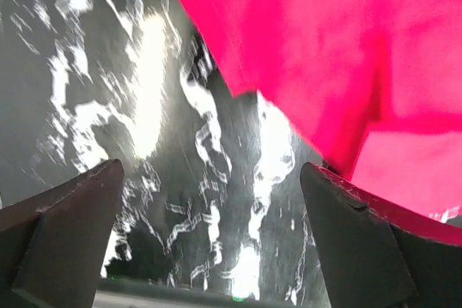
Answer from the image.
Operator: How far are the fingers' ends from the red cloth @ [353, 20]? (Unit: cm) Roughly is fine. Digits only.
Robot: 14
